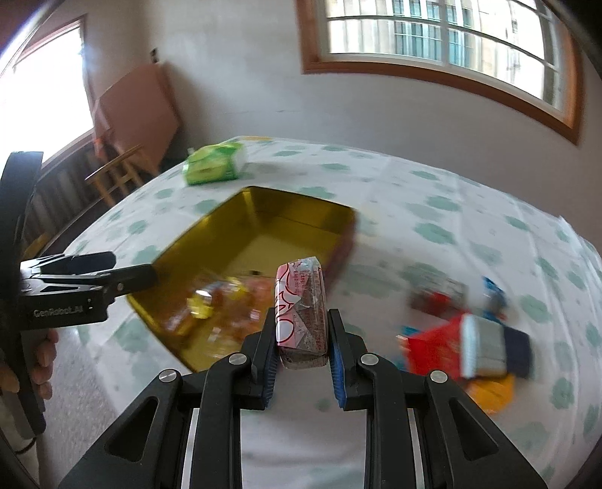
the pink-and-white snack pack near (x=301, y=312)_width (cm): 2.3
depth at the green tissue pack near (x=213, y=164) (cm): 45.1
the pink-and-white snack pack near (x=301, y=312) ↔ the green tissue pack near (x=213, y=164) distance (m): 0.457
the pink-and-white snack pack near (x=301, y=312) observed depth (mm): 102
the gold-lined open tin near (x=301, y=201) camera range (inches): 12.0
